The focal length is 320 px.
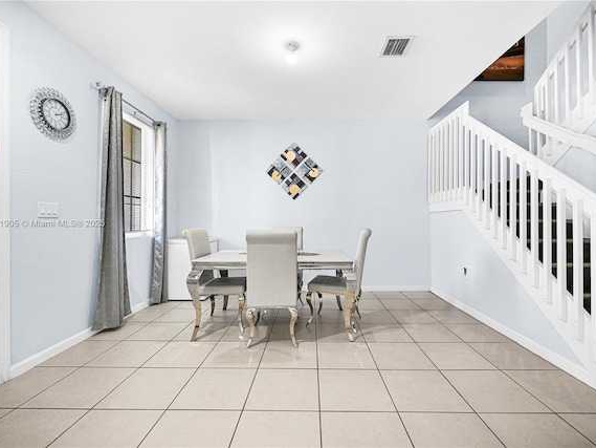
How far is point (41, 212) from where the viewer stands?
2.46 metres

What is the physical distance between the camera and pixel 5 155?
219 cm

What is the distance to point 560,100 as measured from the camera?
10.9 ft

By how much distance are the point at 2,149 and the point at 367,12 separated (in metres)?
2.75

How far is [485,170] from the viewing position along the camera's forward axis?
327 cm

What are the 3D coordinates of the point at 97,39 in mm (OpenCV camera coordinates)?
(-1727, -1594, 2770)

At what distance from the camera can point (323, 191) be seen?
4.96 m

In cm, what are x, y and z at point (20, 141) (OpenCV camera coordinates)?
(-197, -59, 229)

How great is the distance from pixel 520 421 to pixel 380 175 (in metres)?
3.74

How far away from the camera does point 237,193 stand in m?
5.02

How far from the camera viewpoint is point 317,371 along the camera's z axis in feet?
7.46

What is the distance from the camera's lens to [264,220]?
499 centimetres

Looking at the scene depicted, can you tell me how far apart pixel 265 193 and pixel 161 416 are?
3.57 m

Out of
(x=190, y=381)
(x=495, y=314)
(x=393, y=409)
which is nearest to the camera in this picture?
(x=393, y=409)

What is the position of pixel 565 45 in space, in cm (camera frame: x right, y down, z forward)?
(279, -186, 322)

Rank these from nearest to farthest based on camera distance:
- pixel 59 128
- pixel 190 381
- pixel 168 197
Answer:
pixel 190 381 → pixel 59 128 → pixel 168 197

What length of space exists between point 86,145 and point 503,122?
5.54 meters

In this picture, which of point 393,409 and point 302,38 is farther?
point 302,38

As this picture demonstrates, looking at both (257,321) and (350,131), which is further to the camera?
(350,131)

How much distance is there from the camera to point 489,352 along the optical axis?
101 inches

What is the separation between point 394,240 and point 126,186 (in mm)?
3815

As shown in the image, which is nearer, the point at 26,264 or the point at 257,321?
the point at 26,264

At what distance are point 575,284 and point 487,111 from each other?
3631 millimetres
